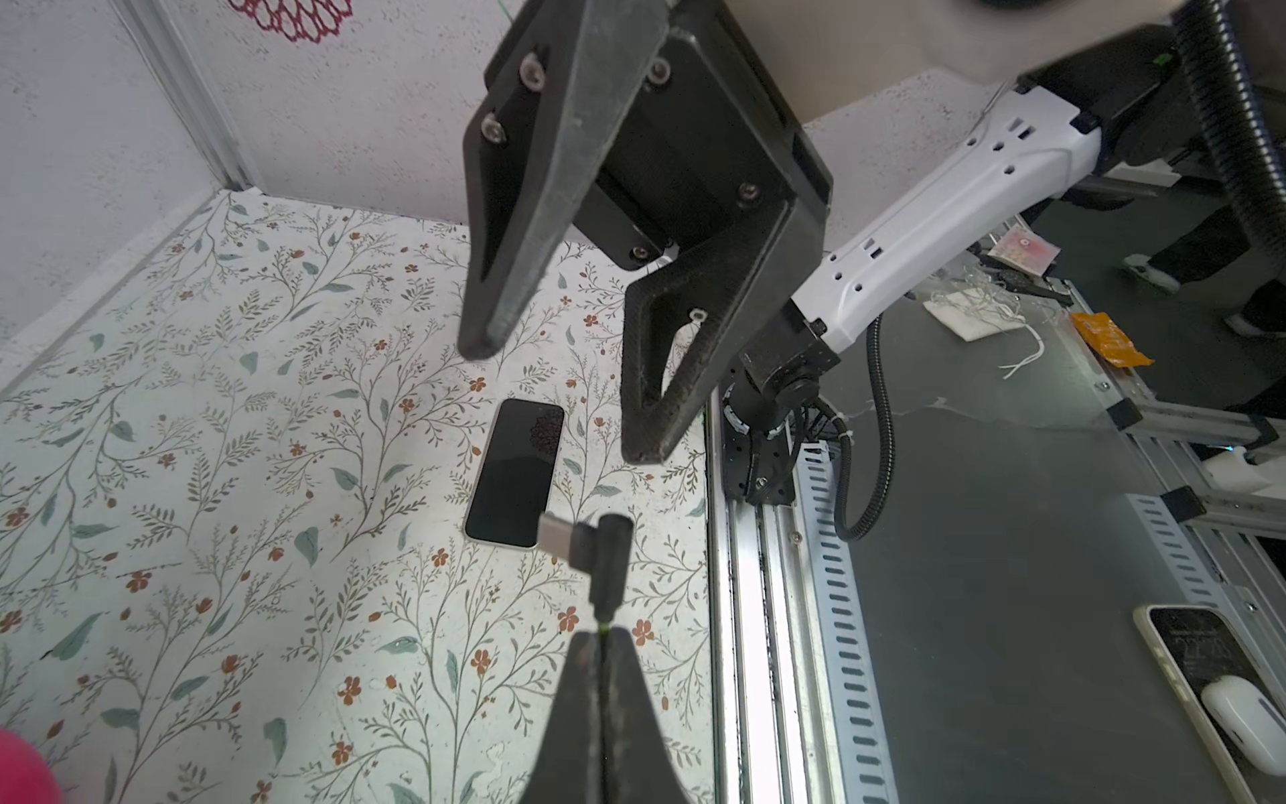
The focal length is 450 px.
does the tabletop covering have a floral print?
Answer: Yes, it has a print of leaves, stems and small flowers.
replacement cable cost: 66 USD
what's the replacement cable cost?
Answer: 66 USD
what depth is the phone at pixel (514, 473) at
In meters, please. Answer in a sentence.
Answer: The camera sees the phone at pixel (514, 473) at a depth of 0.438 meters.
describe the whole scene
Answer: A gripper at the bottom holds a cable with a right-angle plug above a white surface patterned with leaves and flowers, where a dark phone is lying. Another black gripper reaches in from the top, and a white and black robot arm is mounted beside the surface. On the right is a grey surface with assorted items, and people's feet are visible beyond it.
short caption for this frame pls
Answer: Gripper holding a cable connector over a table
Planning a pinch grasp: is the phone at pixel (514, 473) narrower than the 0.2 meters finger gap?
Answer: Yes
